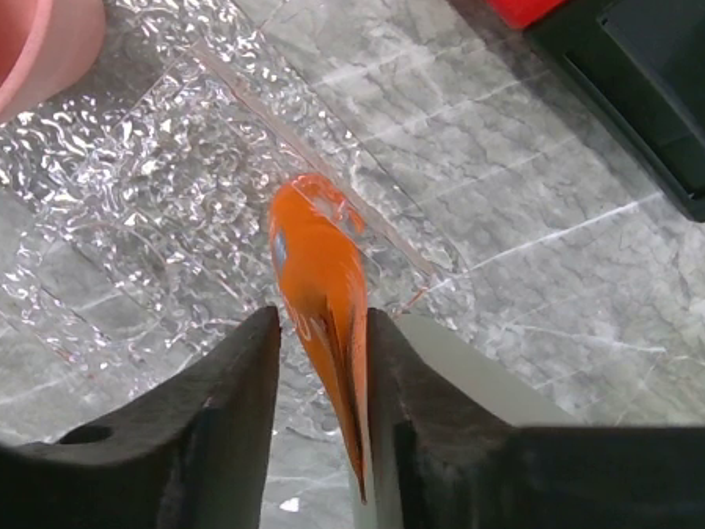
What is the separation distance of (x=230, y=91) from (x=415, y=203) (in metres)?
0.094

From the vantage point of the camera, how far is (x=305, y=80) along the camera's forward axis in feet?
0.834

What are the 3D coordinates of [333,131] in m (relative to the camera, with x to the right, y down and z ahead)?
(-0.008, -0.057, 0.262)

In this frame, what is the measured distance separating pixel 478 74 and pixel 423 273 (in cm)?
9.2

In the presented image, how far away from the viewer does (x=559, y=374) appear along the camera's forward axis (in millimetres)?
318

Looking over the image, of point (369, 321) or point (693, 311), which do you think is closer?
point (369, 321)

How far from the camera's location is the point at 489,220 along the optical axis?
28.7 cm

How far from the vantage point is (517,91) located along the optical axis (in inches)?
10.73

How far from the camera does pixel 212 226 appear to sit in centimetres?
26.4

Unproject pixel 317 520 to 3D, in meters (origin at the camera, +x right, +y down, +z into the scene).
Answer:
(-0.018, 0.129, 0.315)

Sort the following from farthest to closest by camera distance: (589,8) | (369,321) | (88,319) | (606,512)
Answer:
(88,319), (589,8), (369,321), (606,512)

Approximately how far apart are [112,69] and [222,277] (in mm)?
96

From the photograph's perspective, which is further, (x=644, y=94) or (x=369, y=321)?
(x=644, y=94)

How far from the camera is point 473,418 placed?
0.083m

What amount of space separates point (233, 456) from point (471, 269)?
8.52 inches

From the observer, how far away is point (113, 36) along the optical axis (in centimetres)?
23.6

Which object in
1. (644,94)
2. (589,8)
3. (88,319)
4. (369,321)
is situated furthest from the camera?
(88,319)

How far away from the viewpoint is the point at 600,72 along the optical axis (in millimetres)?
239

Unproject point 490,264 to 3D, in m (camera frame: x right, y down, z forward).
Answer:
(0.065, 0.000, 0.294)

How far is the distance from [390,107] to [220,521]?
0.211 m

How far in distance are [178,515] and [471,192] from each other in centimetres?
23.8

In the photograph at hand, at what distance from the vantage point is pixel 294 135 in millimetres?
259

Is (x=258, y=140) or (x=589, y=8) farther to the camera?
(x=258, y=140)
